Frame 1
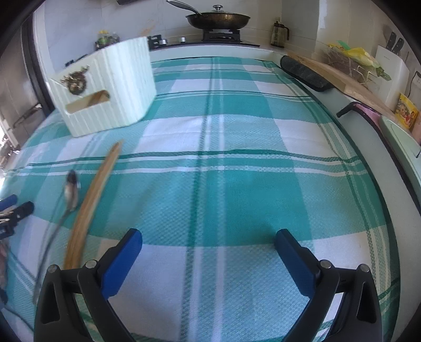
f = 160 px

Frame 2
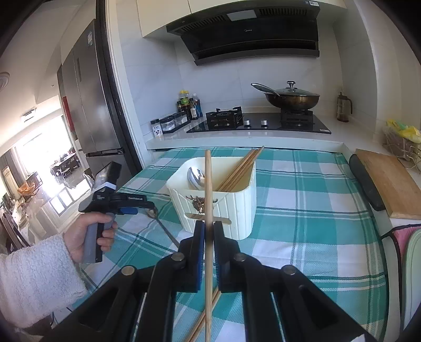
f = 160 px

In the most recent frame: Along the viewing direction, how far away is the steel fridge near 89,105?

~86.6 centimetres

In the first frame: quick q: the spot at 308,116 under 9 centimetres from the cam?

No

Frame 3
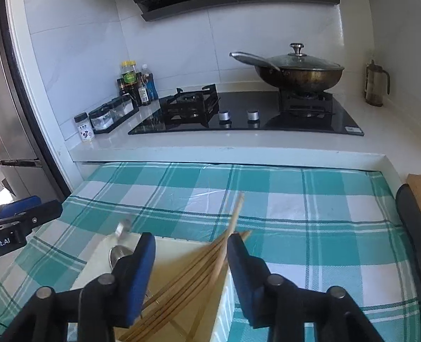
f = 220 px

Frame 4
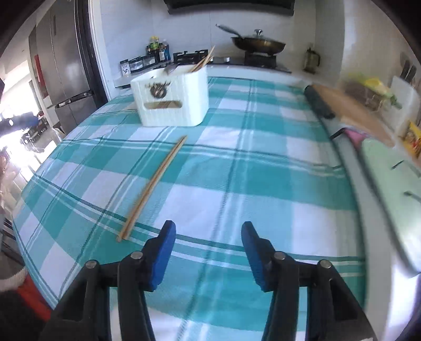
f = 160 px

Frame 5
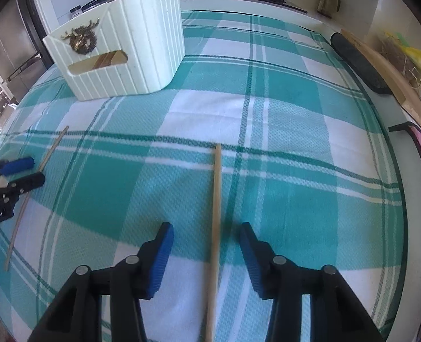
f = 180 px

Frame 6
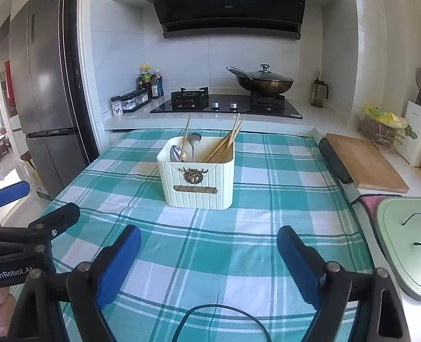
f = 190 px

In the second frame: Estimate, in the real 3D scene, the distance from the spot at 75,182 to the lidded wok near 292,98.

~522.1 centimetres

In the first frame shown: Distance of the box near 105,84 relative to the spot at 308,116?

~30.1 centimetres

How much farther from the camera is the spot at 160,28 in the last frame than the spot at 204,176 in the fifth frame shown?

91.4 centimetres

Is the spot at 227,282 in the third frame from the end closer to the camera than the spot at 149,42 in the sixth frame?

Yes

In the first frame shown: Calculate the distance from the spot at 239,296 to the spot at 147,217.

~9.4 centimetres

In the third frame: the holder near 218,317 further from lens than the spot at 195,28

No

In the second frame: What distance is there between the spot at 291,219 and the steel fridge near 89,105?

~137.3 centimetres

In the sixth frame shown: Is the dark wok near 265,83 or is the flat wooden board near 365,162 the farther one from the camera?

The dark wok

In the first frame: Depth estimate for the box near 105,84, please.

~14.8 centimetres

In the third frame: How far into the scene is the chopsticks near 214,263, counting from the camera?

~19.8 centimetres

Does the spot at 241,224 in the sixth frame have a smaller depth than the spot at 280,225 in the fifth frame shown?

No

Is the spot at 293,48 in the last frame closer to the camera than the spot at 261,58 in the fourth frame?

No

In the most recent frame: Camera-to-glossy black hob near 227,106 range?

~94.1 centimetres

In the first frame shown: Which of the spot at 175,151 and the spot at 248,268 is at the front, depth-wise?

The spot at 248,268

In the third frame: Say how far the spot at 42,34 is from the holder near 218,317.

~94.6 centimetres

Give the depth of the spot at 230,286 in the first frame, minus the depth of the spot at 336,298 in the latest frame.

3.9 centimetres

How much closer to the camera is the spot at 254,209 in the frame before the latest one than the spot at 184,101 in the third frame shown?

63.9 centimetres

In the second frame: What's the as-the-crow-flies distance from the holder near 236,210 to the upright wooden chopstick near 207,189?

~13.7 centimetres

